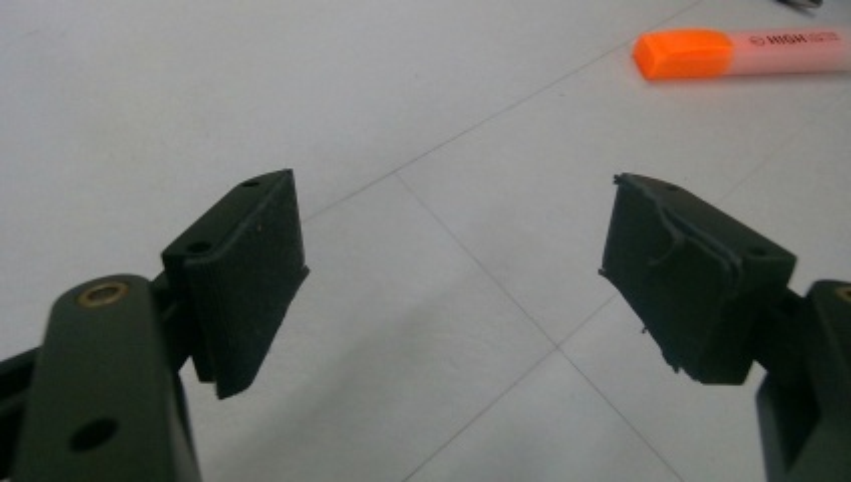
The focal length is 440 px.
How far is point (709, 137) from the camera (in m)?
0.202
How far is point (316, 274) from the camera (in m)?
0.156
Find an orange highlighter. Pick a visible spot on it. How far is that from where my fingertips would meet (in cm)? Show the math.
Where the fingertips would meet: at (444, 222), depth: about 10.8 cm
Orange highlighter: at (695, 53), depth: about 21.1 cm
Ahead = object depth - fingertip depth = 21.1 - 10.8 = 10.3 cm
Right of the fingertips: about 12.7 cm
Down from the fingertips: about -8.7 cm
Distance = sqrt(ahead^2 + right^2 + down^2) = sqrt(10.3^2 + 12.7^2 + (-8.7)^2) = 18.5 cm
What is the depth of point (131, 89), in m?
0.198
